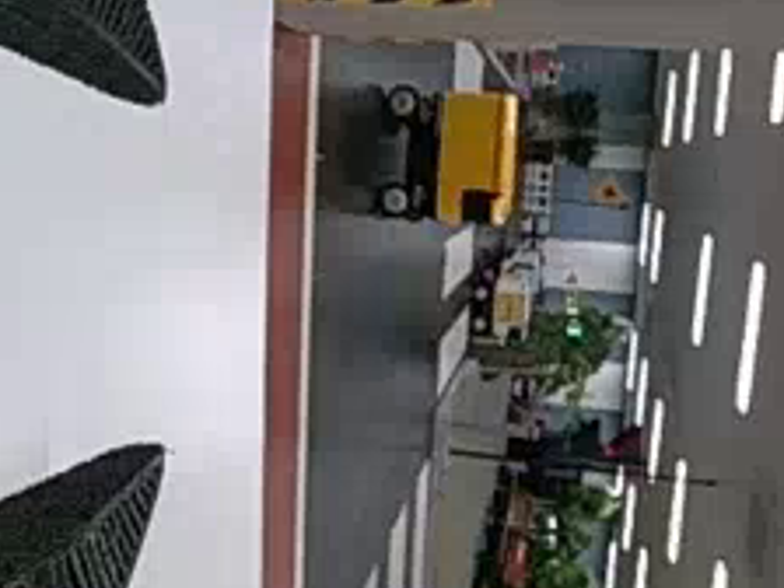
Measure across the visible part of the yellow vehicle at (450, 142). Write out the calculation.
Real size ≈ 71.2 cm
Endpoints: (445, 221), (454, 92)
Size in the image = √((454 − 445)² + (221 − 92)²) = 129 px
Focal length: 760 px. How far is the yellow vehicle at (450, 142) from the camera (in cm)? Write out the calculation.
Distance from the camera = focal length × real size ÷ size in the image = 760 × 71.2 ÷ 129 = 419.5 cm
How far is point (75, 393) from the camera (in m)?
0.409
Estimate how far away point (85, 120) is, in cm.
40.1
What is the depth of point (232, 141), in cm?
57.9
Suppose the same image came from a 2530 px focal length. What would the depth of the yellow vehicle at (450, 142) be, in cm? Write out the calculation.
Distance from the camera = focal length × real size ÷ size in the image = 2530 × 71.2 ÷ 129 = 1396.4 cm
